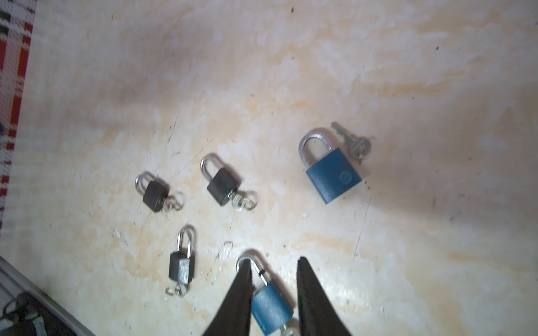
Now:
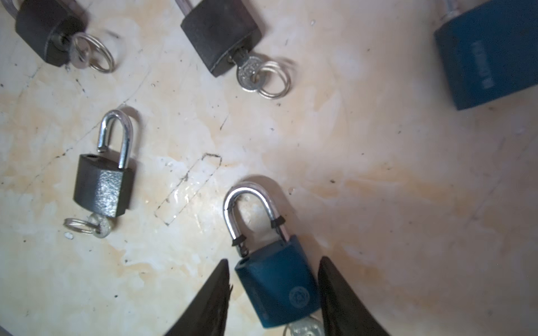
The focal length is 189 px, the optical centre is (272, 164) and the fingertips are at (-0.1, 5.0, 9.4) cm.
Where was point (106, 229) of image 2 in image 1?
[184, 291]
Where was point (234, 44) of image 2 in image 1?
[228, 193]
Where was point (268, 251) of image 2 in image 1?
[260, 289]
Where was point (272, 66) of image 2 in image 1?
[246, 196]
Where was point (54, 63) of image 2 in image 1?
[157, 210]
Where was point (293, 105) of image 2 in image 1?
[259, 211]
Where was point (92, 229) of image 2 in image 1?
[177, 293]
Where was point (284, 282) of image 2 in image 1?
[269, 305]
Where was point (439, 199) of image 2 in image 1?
[336, 247]
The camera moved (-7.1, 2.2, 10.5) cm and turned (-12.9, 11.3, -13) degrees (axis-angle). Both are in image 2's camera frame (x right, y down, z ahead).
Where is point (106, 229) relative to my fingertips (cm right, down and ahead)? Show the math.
Same point in image 1: (184, 291)
Lens distortion: small
Corrected for the turn = (184, 291) rotated by (12.9, -11.3, 13) degrees = (123, 222)
Disparity in x = 123 − 106 = 17 px
Pixels from centre = 123 − 272 = -149 px
Depth = (focal length × move right − pixels from centre × move ahead) / disparity = (189 × (-7.1) − (-149) × 10.5) / 17 = (-1341.9 − (-1564.5)) / 17 = 222.6 / 17 = 13.1 cm
Right of the camera ≈ -11.6 cm
Down from the camera ≈ 4.3 cm
Offset = (right, down, depth) − fingertips = (-11.6, 4.3, 13.1) − (-0.1, 5.0, 9.4) = (-11.5, -0.7, 3.7) cm
Between the fingers? no
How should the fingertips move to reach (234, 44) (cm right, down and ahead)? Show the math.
Same point in image 1: (228, 193)
Lens distortion: small, but non-square pixels can throw off triangulation
Depth by eye ≈ 8.9 cm
Right of the camera ≈ -1.8 cm
Down from the camera ≈ -5.3 cm
Offset = (right, down, depth) − fingertips = (-1.8, -5.3, 8.9) − (-0.1, 5.0, 9.4) = (-1.7, -10.3, -0.5) cm
Between the fingers? no
